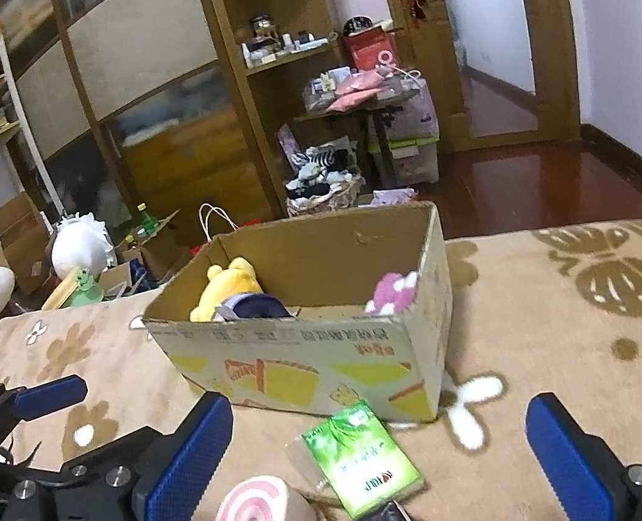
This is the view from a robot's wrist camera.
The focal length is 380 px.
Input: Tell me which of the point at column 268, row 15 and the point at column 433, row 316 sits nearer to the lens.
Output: Looks like the point at column 433, row 316.
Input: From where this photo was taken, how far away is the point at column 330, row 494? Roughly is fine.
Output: It's 236 millimeters away.
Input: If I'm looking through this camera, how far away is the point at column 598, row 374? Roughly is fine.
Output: It's about 221 millimeters away.
